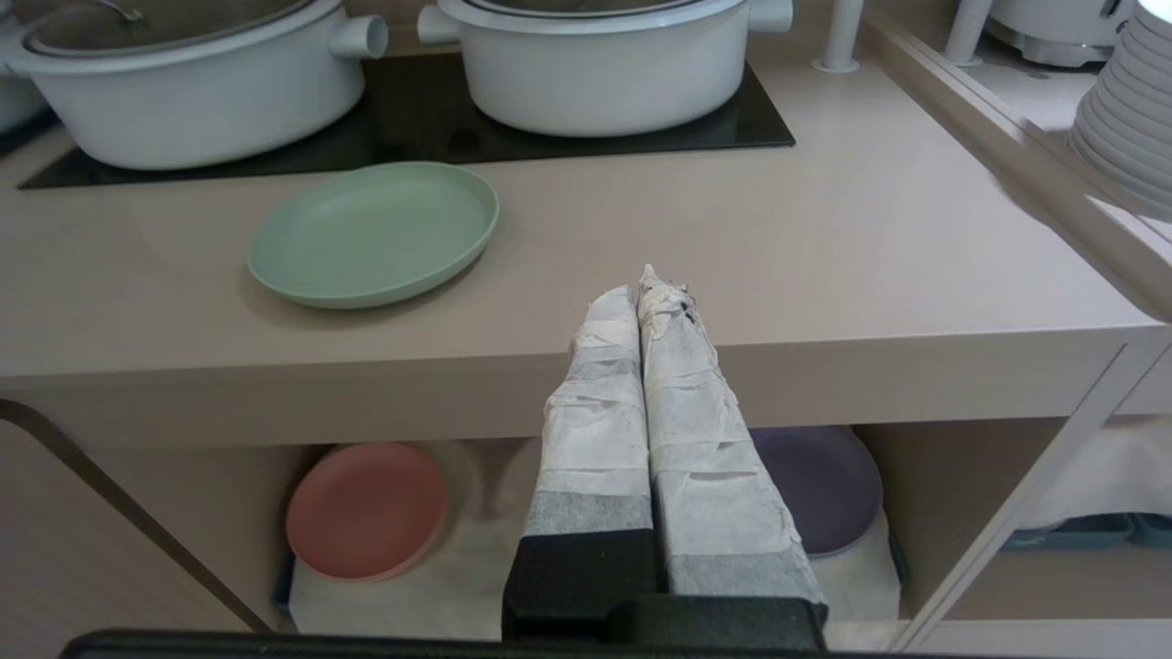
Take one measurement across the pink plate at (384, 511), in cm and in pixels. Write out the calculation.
Real size ≈ 19.5 cm
Endpoints: (287, 511), (446, 511)
Size in pixels = 446 - 287 = 159 px
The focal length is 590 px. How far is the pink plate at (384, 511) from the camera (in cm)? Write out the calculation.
Depth = focal length · real size / size in pixels = 590 · 19.5 / 159 = 72.4 cm
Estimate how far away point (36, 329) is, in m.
0.409
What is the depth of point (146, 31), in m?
0.552
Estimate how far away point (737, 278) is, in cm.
40.4
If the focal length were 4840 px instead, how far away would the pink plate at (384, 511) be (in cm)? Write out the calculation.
Depth = focal length · real size / size in pixels = 4840 · 19.5 / 159 = 593.6 cm
